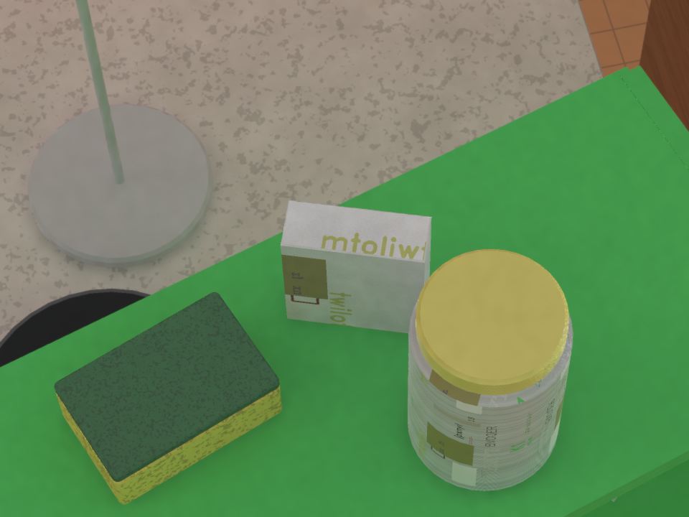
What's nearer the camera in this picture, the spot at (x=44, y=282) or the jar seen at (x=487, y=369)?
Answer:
The jar seen at (x=487, y=369)
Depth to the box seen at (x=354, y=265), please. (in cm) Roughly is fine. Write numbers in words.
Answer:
One hundred thirteen centimetres
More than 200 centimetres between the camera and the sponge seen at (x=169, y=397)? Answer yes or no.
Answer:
No
